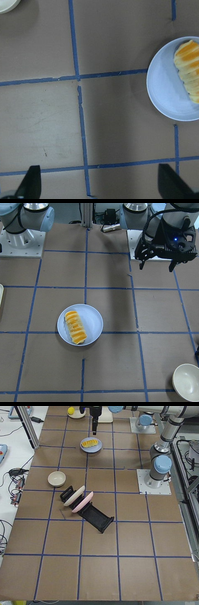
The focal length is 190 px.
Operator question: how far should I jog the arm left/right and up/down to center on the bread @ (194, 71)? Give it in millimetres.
right 236 mm; up 90 mm
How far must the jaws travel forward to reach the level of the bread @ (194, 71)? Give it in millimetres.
284 mm
